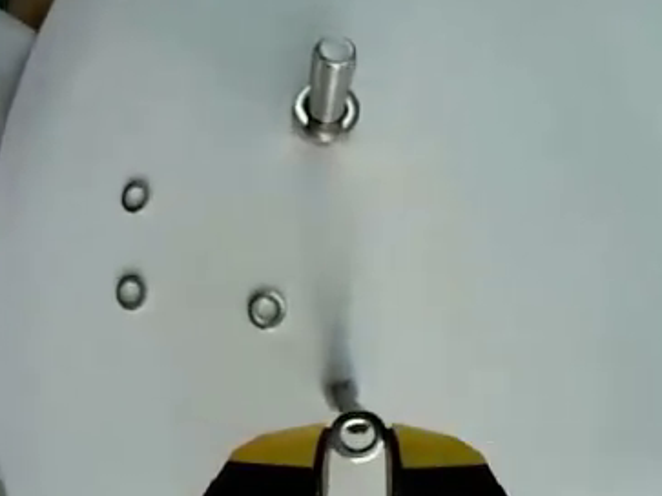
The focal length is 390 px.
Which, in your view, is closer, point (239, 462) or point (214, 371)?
point (239, 462)

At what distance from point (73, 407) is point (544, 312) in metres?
0.279

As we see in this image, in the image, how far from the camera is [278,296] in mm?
192

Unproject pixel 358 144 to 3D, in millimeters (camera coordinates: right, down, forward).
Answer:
(15, -58, 212)

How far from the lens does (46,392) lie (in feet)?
0.556

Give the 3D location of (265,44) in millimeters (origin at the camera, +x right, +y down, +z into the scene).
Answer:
(-43, -131, 222)

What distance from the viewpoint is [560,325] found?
7.94 inches

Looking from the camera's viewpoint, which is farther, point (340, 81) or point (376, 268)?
point (376, 268)

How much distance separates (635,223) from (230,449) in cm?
30.8

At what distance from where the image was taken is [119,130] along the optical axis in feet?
0.667

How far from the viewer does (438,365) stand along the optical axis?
192 millimetres

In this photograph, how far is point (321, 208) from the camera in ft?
0.666

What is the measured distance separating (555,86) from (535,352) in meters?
0.195

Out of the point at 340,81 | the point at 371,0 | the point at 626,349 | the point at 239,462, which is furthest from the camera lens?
the point at 371,0

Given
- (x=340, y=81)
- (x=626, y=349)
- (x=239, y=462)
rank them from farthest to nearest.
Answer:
1. (x=626, y=349)
2. (x=340, y=81)
3. (x=239, y=462)

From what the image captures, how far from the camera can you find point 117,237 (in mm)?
191

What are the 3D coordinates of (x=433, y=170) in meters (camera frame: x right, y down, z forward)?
(0.058, -0.045, 0.213)

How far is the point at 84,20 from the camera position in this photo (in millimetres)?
219

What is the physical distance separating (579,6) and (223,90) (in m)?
0.345

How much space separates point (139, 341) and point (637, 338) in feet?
1.045

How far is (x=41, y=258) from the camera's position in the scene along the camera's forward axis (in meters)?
0.185

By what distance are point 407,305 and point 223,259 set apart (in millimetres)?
98

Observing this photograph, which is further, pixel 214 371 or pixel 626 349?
pixel 626 349
